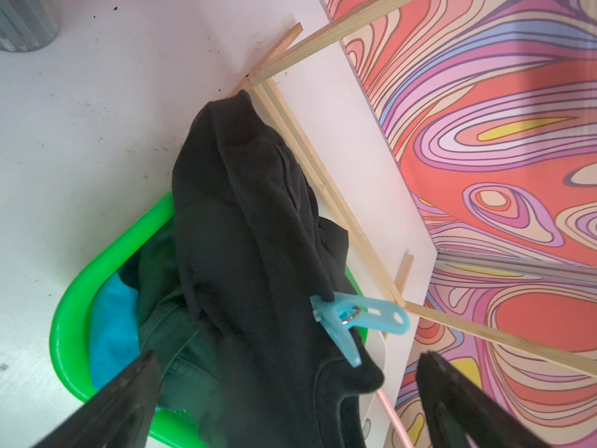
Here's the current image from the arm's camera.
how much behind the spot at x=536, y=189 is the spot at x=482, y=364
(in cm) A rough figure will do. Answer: roughly 13 cm
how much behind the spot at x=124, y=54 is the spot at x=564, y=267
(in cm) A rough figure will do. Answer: roughly 51 cm
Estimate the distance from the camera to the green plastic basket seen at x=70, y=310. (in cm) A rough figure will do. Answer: roughly 18 cm
